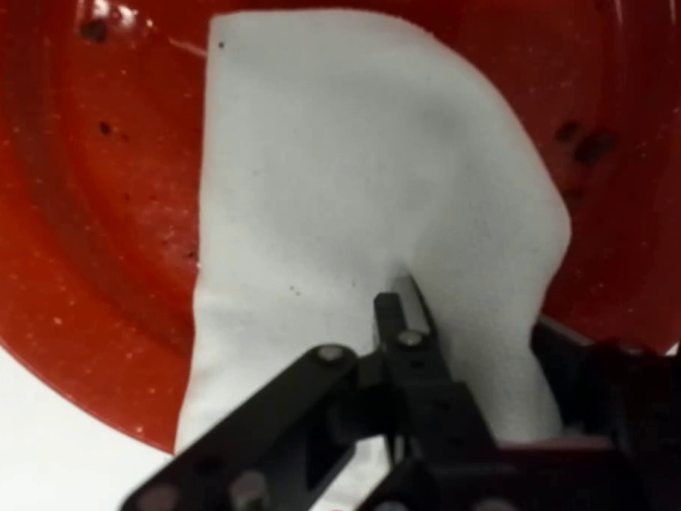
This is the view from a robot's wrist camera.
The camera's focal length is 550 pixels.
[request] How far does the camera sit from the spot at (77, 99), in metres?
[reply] 0.170 m from the camera.
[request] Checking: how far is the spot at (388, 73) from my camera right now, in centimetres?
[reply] It's about 14.6 cm away.
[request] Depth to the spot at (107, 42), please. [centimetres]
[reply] Roughly 16.4 cm.
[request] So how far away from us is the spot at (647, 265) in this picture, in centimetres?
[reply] 17.8 cm, roughly.
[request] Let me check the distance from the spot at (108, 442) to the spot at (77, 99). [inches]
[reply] It comes to 6.1 in.
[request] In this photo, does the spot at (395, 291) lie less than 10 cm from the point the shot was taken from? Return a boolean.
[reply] False
